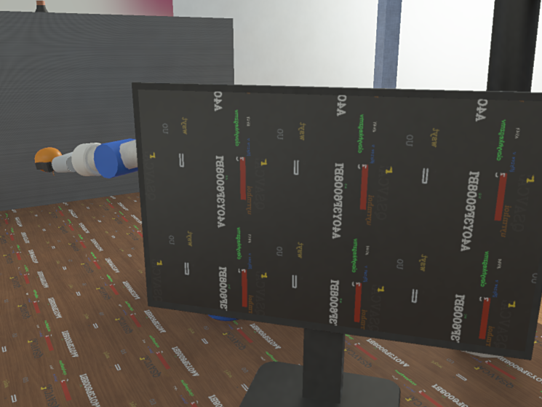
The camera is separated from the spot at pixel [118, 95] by 173.5 cm.
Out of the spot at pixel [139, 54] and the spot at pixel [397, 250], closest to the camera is the spot at pixel [397, 250].
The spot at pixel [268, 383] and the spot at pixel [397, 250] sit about 30.4 cm from each other.
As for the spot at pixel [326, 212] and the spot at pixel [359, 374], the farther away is the spot at pixel [359, 374].
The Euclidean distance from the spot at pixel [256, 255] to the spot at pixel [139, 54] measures 124.3 cm.
